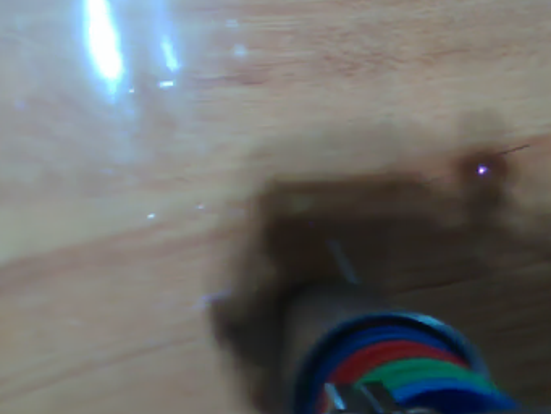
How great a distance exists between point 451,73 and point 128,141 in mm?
197

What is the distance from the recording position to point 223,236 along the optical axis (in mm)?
443

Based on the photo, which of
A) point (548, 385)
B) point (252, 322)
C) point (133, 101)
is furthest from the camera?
point (548, 385)

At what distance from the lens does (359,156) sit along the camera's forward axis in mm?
447

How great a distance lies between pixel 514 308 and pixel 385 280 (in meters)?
0.086

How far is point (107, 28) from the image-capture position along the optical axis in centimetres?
41.8

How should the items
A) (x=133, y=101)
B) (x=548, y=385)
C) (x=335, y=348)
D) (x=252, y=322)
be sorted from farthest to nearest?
(x=548, y=385) > (x=252, y=322) > (x=133, y=101) > (x=335, y=348)

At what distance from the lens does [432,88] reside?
1.465ft

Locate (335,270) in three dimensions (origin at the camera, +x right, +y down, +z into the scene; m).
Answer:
(0.037, 0.040, 0.456)

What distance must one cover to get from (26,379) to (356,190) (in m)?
0.234

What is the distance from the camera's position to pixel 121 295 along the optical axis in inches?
17.34

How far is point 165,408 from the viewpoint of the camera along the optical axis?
45.4 centimetres

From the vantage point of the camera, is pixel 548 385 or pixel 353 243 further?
pixel 548 385

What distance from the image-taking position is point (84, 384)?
445 millimetres

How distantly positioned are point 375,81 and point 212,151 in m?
0.106

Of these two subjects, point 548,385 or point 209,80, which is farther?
point 548,385

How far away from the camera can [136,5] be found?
0.418m

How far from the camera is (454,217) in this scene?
18.11 inches

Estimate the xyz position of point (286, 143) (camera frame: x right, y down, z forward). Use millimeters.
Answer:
(7, -38, 440)

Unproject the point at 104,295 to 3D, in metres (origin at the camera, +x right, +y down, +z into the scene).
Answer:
(-0.104, 0.054, 0.439)

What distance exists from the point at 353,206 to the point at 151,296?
0.136 meters

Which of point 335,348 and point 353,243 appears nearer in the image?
point 335,348

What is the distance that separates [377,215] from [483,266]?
0.251 ft
